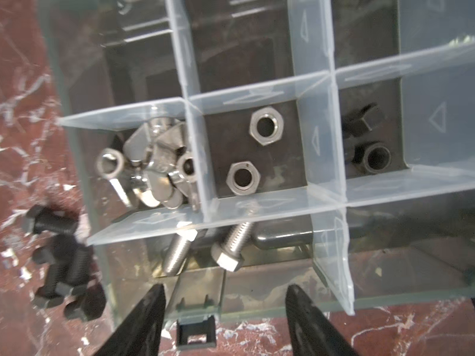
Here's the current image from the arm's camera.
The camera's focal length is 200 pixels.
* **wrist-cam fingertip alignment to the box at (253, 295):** right: 2.0 cm, down: 4.7 cm
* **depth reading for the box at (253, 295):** 14.4 cm
